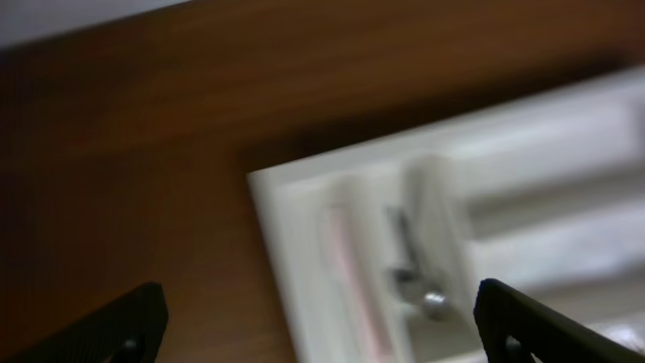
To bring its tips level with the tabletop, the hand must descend 0.267 m.
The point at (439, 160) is 0.044 m above the tabletop.
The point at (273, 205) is 0.046 m above the tabletop.
